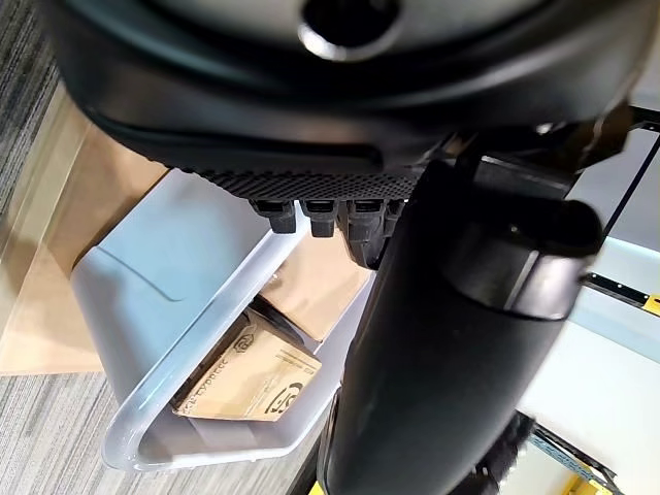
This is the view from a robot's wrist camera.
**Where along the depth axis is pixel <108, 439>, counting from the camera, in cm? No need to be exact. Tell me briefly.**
Seen from the camera, pixel <108, 439> lies at a depth of 26 centimetres.

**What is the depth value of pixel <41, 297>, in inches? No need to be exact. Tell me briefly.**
Pixel <41, 297> sits 17 inches from the camera.

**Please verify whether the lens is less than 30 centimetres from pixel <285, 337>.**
No.

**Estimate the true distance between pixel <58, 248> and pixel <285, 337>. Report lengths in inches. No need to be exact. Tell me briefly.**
The estimated distance from pixel <285, 337> to pixel <58, 248> is 13 inches.

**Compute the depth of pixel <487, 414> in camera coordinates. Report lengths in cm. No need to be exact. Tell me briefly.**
From the viewpoint of this photo, pixel <487, 414> is 6 centimetres away.

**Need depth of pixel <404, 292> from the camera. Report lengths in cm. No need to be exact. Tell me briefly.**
The depth of pixel <404, 292> is 6 centimetres.

